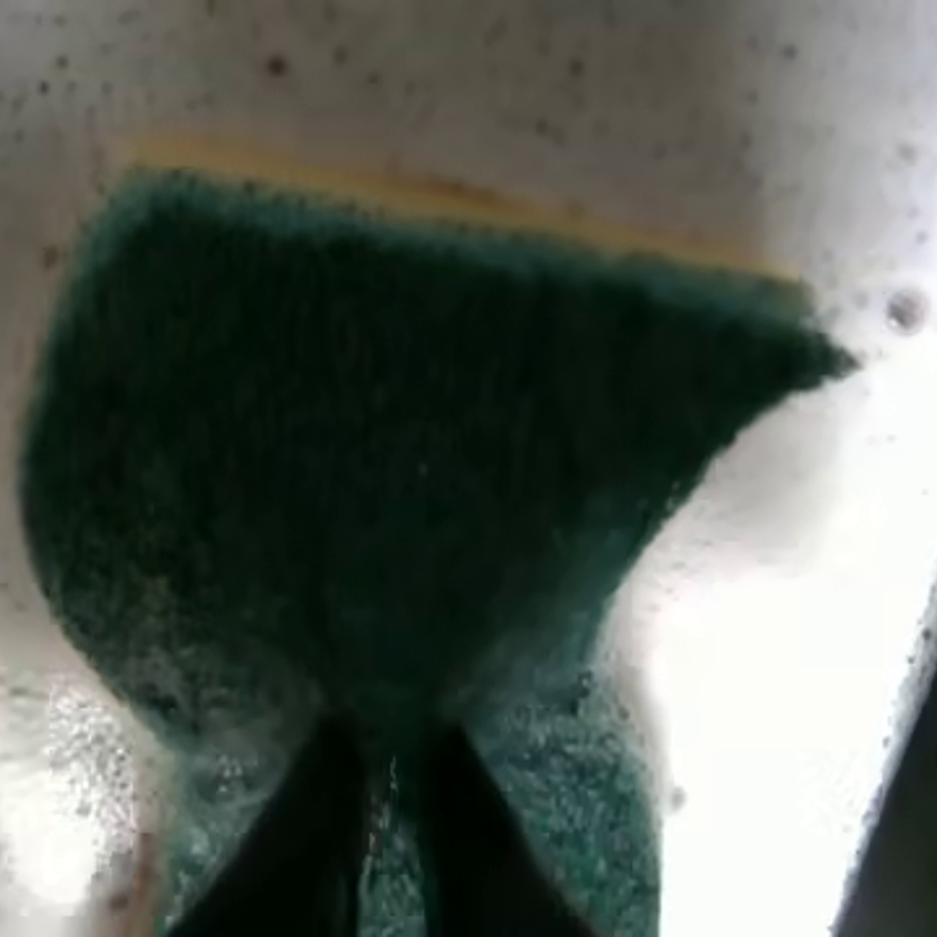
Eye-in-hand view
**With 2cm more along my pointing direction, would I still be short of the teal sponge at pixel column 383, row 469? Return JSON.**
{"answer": false}

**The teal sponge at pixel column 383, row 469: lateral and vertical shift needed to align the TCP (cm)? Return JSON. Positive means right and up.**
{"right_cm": 0.0, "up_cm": 3.3}

